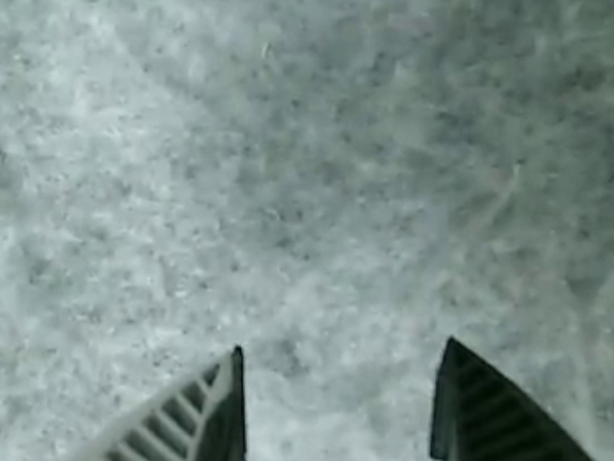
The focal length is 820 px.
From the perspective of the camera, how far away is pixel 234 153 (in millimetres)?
145

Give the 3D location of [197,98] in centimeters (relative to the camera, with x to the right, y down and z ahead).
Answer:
(-1.9, -2.3, 14.2)

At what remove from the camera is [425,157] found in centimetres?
14.3

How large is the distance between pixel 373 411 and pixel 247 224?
0.045m

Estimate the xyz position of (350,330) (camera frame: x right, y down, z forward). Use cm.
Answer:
(0.8, 1.9, 15.5)

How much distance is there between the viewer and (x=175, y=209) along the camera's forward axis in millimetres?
149

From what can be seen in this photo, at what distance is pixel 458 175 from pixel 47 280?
0.257 ft

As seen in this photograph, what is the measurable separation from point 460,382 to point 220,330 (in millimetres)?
54

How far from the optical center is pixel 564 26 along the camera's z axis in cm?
13.4

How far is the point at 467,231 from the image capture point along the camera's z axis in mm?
146

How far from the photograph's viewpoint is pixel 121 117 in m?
0.143

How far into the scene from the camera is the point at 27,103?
144mm

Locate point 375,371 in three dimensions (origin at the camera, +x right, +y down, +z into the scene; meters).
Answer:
(0.013, 0.027, 0.157)

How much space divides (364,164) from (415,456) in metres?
0.061

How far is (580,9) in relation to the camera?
133mm

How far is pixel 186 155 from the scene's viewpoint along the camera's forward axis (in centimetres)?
14.5

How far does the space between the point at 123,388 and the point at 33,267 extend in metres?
0.029

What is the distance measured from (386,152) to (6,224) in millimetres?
71
